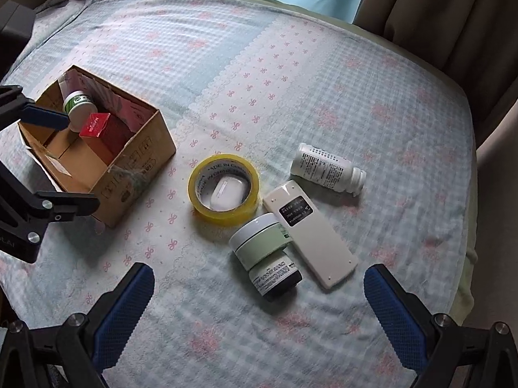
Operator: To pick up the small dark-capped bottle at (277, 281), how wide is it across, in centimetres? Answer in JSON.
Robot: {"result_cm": 5.5}
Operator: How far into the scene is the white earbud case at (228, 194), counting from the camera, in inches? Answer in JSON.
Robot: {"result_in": 13.7}
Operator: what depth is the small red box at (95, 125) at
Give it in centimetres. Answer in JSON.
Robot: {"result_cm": 28.7}
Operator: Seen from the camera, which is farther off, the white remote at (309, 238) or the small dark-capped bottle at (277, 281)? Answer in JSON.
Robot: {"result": "white remote"}
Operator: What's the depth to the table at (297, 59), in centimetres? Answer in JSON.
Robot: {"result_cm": 48.4}
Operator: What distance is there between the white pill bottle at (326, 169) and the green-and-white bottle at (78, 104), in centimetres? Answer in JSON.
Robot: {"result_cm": 44.9}
